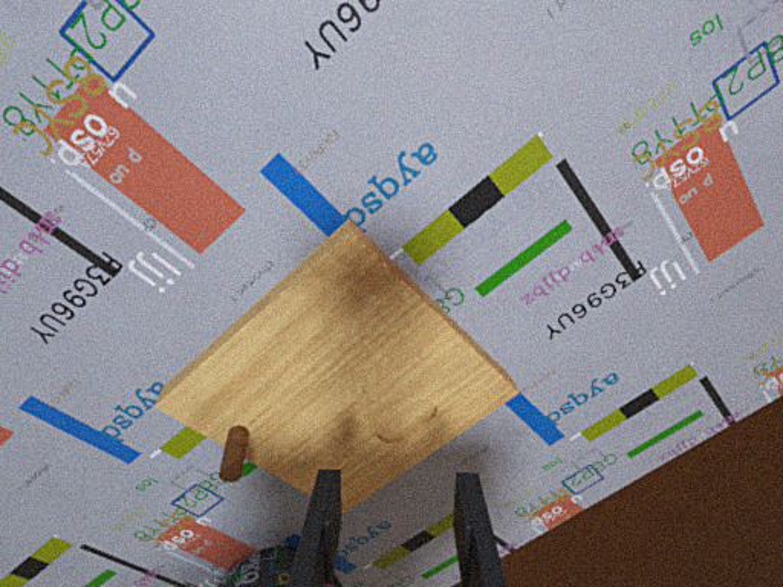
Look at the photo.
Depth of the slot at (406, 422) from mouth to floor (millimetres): 4
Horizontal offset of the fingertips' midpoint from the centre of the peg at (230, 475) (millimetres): 82
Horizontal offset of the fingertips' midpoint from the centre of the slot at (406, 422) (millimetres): 50
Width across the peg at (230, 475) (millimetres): 10
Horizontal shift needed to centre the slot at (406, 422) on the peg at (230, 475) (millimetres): 85
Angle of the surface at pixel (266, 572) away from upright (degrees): 24
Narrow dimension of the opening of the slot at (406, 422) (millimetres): 18
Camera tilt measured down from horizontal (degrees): 59
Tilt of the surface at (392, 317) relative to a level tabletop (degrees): 0
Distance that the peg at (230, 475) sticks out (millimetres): 26
